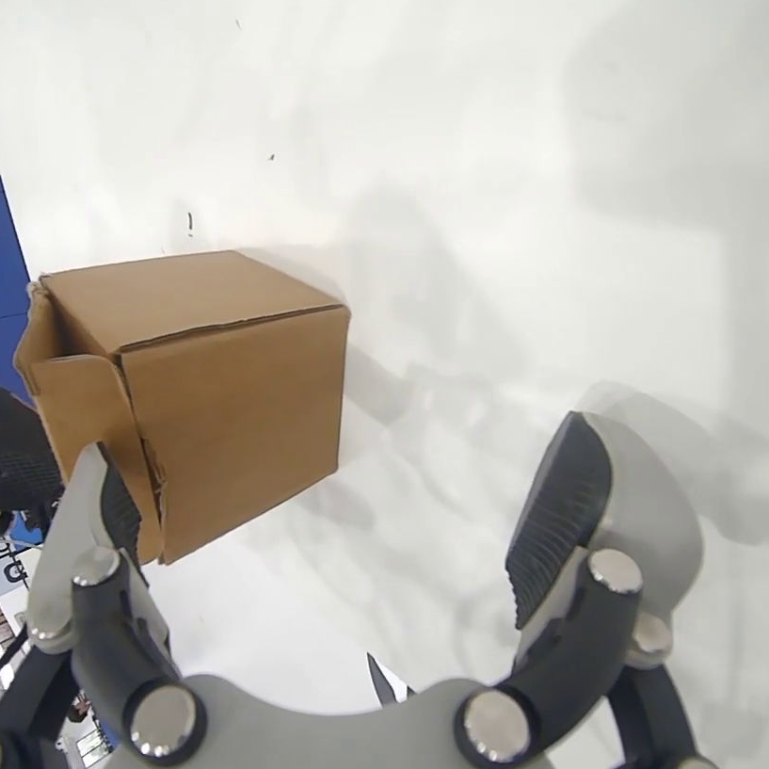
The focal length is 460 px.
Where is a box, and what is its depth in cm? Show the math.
Position in the image: (216, 383)
Edges: (52, 444), (348, 314)
Size in the image = √((348 - 52)² + (444 - 314)²) = 323 px
True size ≈ 10.1 cm
Distance from the camera = focal length × true size / size in the image = 460 × 10.1 / 323 = 14.4 cm
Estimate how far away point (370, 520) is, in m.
0.196
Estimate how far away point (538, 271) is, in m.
0.113
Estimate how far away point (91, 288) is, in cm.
14.2
